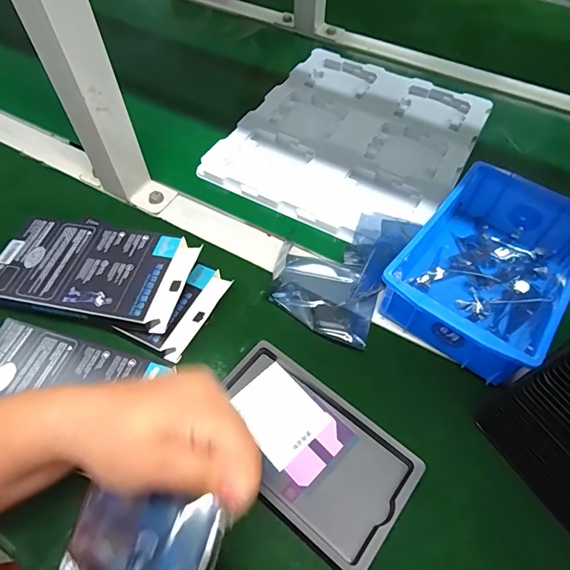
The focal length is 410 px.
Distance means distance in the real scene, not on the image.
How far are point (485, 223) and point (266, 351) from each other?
0.940ft

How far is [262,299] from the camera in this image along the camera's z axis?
399mm

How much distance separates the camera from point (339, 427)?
0.320 meters

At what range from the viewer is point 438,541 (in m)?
0.294

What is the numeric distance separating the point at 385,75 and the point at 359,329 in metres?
0.433

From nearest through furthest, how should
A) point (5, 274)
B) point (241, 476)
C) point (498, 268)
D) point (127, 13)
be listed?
point (241, 476)
point (5, 274)
point (498, 268)
point (127, 13)

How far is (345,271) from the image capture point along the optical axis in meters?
0.414

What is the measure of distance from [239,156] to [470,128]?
30.5cm

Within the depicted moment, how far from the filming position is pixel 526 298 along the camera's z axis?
39.2 centimetres

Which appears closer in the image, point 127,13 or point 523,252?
point 523,252

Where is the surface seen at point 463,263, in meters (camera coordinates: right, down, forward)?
(0.183, -0.022, 0.416)

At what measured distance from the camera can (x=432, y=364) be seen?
14.47 inches

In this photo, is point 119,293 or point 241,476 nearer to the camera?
point 241,476

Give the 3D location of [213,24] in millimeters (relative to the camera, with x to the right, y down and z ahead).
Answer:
(-145, -528, 825)

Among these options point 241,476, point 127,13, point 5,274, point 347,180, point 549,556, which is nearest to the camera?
point 241,476

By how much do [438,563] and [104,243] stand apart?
0.376m

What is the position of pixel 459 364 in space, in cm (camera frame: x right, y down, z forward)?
(15.4, 7.0, 35.9)

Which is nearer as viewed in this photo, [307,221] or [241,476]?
[241,476]

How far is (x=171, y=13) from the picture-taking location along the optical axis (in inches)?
32.05

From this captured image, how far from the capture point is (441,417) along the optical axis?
0.347 metres

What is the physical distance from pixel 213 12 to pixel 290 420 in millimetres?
805

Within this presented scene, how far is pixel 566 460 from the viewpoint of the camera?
0.951ft

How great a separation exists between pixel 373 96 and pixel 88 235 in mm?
427
